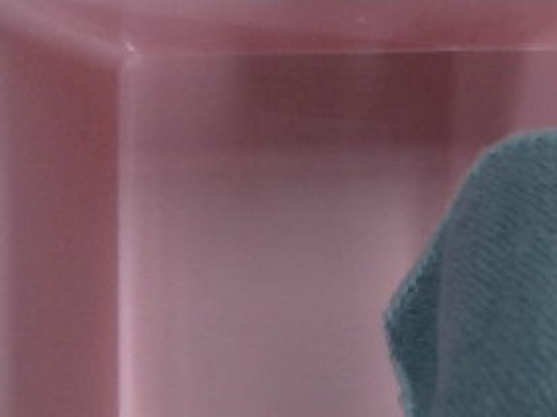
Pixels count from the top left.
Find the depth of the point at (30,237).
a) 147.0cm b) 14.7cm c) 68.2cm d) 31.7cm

d

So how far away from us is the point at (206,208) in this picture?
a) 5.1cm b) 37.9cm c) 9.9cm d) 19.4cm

b

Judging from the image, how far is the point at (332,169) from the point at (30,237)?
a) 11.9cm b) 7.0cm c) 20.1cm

a

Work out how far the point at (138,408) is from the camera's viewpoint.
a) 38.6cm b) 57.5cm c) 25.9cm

a

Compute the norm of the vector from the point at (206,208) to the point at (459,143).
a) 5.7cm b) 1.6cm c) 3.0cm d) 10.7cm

d

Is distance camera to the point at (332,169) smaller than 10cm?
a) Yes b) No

b

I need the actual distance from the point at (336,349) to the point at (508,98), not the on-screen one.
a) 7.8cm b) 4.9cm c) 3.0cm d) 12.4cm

d

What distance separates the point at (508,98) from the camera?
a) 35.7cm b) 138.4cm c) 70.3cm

a

